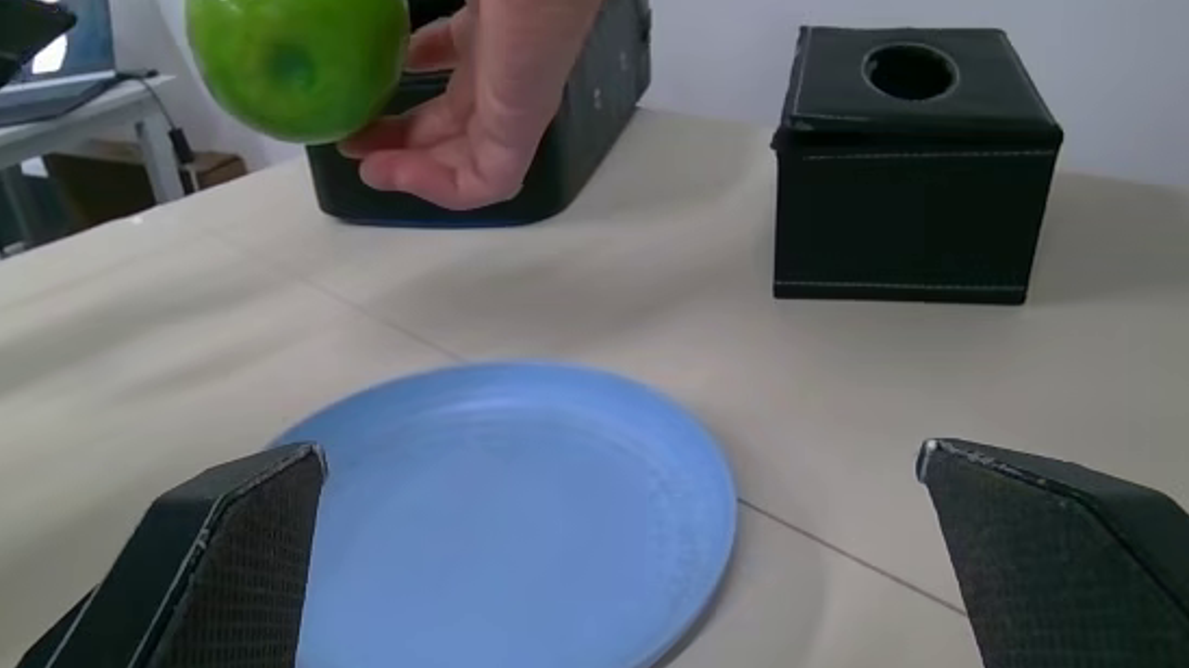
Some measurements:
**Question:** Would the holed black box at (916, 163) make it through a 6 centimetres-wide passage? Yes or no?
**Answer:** no

